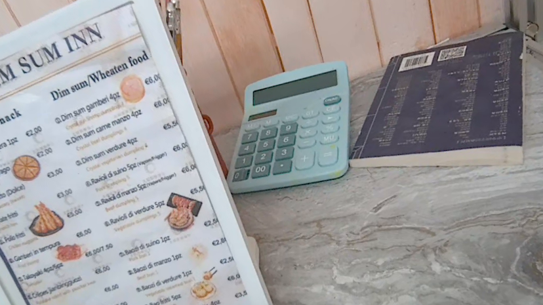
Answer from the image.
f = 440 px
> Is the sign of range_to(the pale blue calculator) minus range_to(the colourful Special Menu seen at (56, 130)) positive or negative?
positive
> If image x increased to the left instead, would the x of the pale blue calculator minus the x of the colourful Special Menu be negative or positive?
negative
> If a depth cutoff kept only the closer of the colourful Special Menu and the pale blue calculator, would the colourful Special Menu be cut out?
no
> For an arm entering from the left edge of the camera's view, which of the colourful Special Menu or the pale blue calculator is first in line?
the colourful Special Menu
